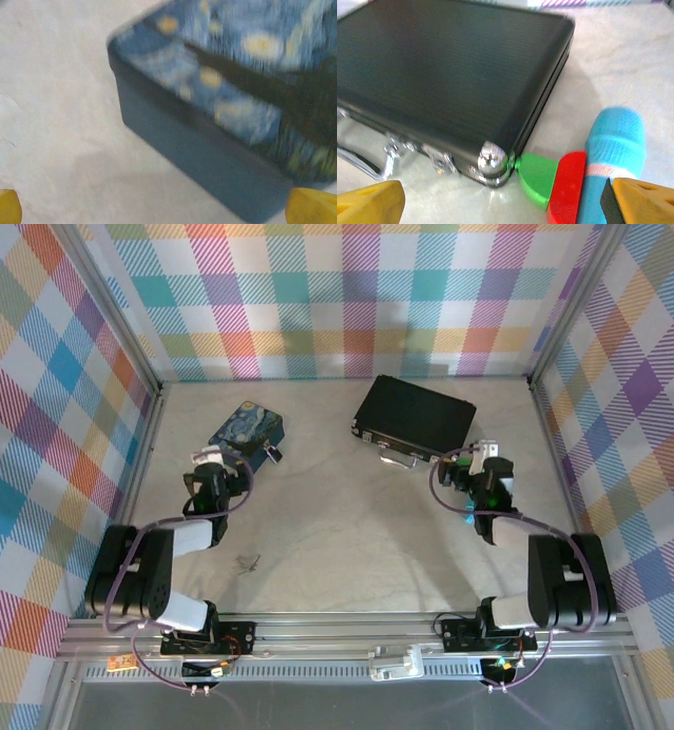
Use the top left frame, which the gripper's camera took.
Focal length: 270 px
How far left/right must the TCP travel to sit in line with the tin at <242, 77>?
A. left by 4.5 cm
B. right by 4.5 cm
B
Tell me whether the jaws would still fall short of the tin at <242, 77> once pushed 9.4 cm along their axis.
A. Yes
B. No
B
